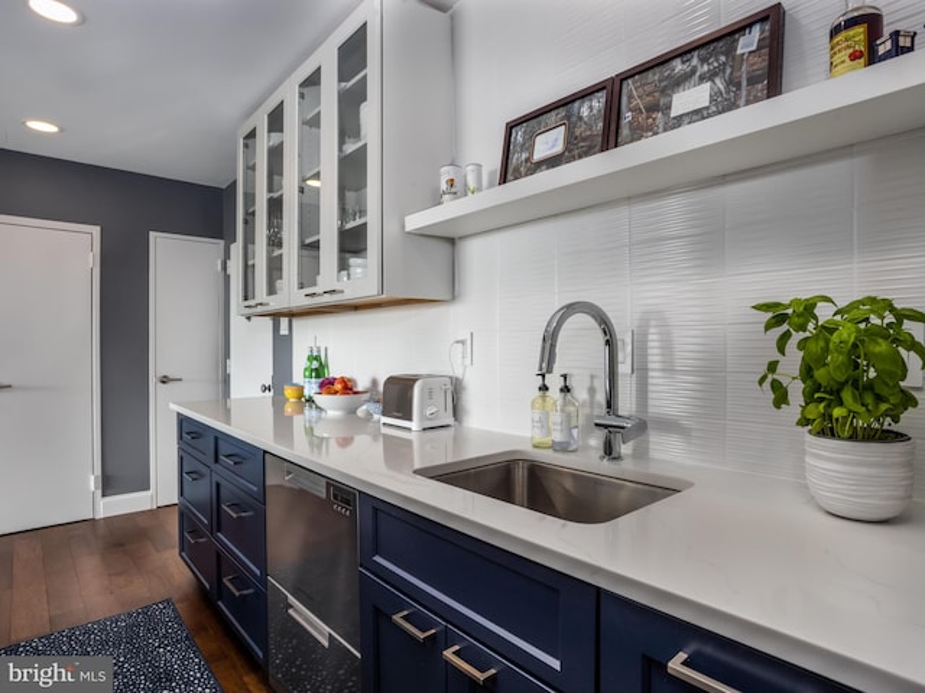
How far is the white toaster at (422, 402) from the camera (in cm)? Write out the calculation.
Edge pixels: (380, 402), (454, 402)
True size ≈ 25.5 cm
Size in the image = 454 − 380 = 74 px
Focal length ≈ 540 px
Depth = focal length × true size ÷ size in the image = 540 × 25.5 ÷ 74 = 186.1 cm
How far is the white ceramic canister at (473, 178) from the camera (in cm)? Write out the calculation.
Edge pixels: (473, 163), (475, 193)
True size ≈ 10.0 cm
Size in the image = √((475 − 473)² + (193 − 163)²) = 30 px
Depth = focal length × true size ÷ size in the image = 540 × 10.0 ÷ 30 = 180.0 cm
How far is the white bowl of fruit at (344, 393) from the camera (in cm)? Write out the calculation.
Edge pixels: (312, 396), (370, 396)
True size ≈ 24.3 cm
Size in the image = 370 − 312 = 58 px
Depth = focal length × true size ÷ size in the image = 540 × 24.3 ÷ 58 = 226.2 cm
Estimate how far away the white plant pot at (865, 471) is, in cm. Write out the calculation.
Edge pixels: (805, 477), (913, 477)
True size ≈ 17.2 cm
Size in the image = 913 − 805 = 108 px
Depth = focal length × true size ÷ size in the image = 540 × 17.2 ÷ 108 = 86.0 cm
